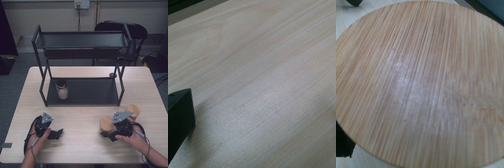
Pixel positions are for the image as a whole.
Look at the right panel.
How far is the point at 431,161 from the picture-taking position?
0.167 feet

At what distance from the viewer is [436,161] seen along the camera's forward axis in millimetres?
51

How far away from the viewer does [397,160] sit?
0.050m

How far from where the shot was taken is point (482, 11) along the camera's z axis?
8.56 inches

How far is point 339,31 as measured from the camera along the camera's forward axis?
0.633ft

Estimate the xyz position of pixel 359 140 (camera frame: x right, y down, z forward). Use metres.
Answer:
(-0.021, 0.020, 0.052)

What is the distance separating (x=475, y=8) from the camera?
227 millimetres

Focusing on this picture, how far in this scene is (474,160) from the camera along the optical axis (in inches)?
2.08

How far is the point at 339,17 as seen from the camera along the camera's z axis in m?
0.209

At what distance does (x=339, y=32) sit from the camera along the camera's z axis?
19.2cm
